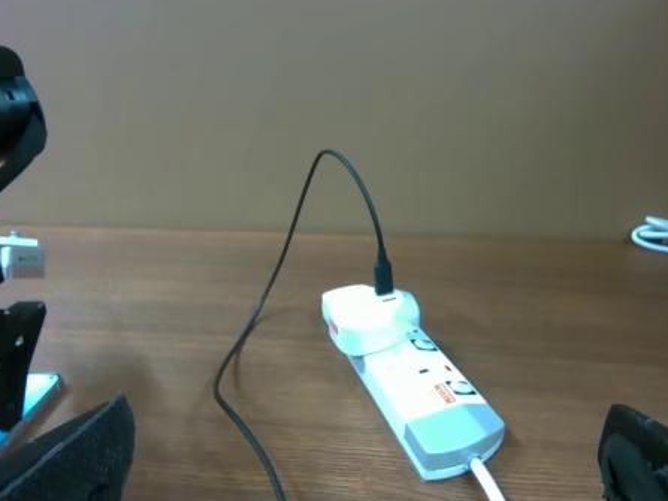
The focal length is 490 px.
The depth of pixel x=20, y=465 is 7.0 centimetres.
Looking through the camera, pixel x=602, y=181 is about 58.6 centimetres away.
The image puts pixel x=499, y=489 at a depth of 29.2 centimetres.
Judging by eye, pixel x=522, y=229 is 62.7 centimetres from the camera.
Seen from the camera, pixel x=416, y=2 lies at a depth of 52.4 centimetres.
The vector from pixel x=602, y=181 to pixel x=416, y=2 has a length of 31.6 centimetres.
The z-distance from the camera to pixel x=507, y=48 is 53.3 centimetres.
The 3D distance between pixel x=20, y=465 and pixel x=507, y=48 comes to 58.2 centimetres.
